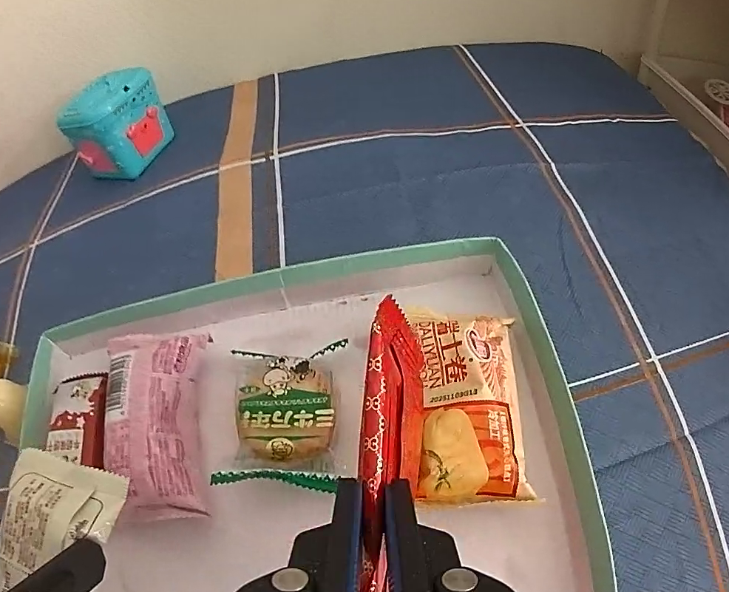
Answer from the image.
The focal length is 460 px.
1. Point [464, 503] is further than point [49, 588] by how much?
7.2 centimetres
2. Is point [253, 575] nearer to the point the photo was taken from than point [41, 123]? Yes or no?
yes
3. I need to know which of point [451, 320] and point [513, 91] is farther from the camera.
point [513, 91]
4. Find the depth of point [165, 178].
36.2 centimetres
